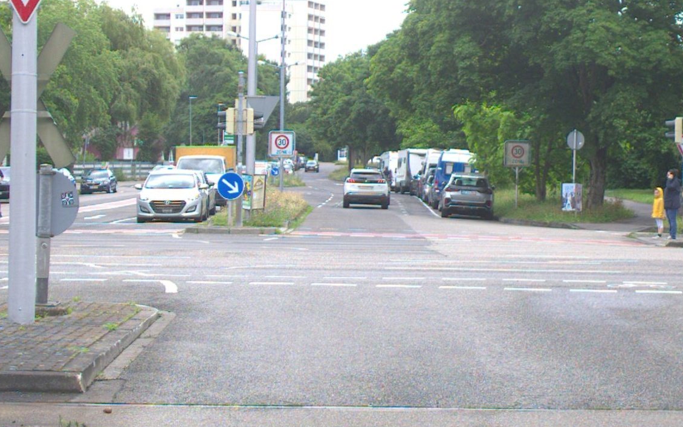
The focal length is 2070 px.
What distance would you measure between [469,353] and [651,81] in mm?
50453

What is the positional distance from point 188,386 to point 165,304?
6.22m

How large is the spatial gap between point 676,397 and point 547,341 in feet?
10.4

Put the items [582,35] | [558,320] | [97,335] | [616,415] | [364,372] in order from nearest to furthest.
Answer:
1. [616,415]
2. [364,372]
3. [97,335]
4. [558,320]
5. [582,35]

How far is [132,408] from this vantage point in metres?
13.3

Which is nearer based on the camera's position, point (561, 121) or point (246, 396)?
point (246, 396)

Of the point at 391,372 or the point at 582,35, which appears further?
the point at 582,35

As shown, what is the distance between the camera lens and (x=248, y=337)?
17.2 m

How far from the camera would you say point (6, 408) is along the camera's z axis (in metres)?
13.0

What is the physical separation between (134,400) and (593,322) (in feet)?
20.4

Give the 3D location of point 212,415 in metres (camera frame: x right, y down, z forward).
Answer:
(-0.79, 1.23, 12.74)

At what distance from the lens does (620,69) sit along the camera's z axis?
69.6m

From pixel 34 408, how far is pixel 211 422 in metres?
1.30

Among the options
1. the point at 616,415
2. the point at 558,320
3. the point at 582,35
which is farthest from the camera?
the point at 582,35

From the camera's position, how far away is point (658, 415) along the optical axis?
13.2 meters

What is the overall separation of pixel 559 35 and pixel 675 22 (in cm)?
364

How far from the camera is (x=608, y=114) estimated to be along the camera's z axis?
216 feet

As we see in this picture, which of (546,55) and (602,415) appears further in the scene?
(546,55)

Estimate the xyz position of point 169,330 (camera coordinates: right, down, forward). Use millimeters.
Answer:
(-1471, 993, 17702)

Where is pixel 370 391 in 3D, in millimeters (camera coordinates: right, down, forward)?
(197, 1191, 13994)

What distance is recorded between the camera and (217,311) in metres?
19.5

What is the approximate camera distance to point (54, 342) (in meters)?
15.8

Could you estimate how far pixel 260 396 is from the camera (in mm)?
13682
